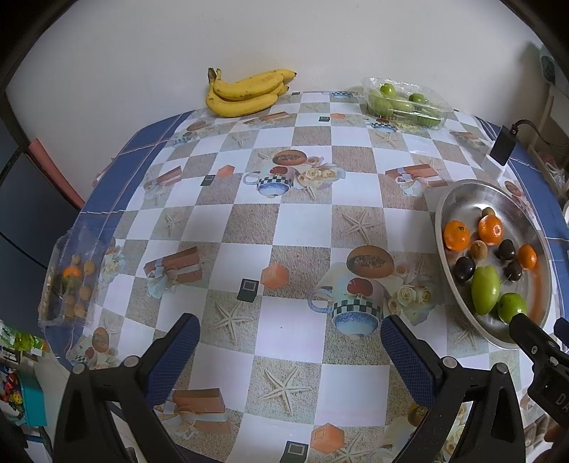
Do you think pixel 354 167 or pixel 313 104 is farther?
pixel 313 104

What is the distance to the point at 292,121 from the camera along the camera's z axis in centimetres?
36.3

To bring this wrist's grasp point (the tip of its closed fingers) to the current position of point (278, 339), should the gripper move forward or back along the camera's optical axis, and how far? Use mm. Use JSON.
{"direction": "forward", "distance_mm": 66}

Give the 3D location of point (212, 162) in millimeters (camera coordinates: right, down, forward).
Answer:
(-132, -152, 340)

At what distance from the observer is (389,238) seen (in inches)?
9.07

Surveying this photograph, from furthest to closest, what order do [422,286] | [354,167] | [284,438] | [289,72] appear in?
[289,72], [354,167], [422,286], [284,438]

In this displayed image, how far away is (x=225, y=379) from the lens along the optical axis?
0.600 ft

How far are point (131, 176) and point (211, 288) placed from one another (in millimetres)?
380

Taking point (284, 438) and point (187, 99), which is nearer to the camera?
point (284, 438)

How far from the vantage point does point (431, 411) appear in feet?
0.134

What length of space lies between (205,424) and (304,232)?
24.1cm

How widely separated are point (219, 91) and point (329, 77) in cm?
25.9

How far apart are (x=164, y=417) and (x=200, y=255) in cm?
20.5

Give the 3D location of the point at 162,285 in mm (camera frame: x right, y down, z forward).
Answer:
(-159, 44, 242)

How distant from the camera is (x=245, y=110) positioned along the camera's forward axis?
1.301 ft

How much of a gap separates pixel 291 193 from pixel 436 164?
246mm

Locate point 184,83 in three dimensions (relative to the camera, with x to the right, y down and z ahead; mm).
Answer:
(-287, -461, 418)

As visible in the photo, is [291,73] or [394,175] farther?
[291,73]

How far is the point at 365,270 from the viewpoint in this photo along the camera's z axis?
21.8 cm

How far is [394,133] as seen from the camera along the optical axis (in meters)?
0.316

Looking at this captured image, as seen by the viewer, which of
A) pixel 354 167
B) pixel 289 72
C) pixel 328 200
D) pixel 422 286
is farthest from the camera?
pixel 289 72

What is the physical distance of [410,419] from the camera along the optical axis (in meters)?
0.134

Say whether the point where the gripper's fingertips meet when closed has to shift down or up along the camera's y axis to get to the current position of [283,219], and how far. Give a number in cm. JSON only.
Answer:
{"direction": "up", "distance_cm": 7.3}

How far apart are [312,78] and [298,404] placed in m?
0.608

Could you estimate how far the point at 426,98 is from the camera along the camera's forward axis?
33.1cm

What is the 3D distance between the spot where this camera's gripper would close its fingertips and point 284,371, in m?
0.093

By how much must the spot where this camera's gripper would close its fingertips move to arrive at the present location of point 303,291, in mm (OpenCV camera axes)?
(15, 6, 85)
